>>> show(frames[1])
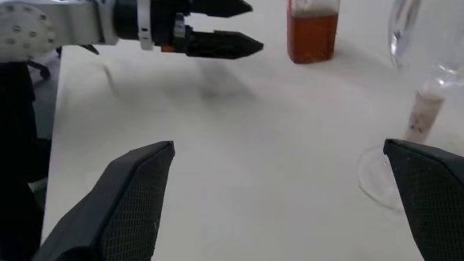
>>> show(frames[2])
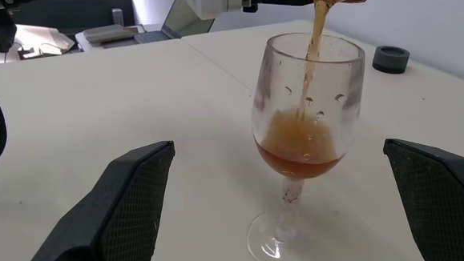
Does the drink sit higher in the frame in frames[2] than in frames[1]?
no
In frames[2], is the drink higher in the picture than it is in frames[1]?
no
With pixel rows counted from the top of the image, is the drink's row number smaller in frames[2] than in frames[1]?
no
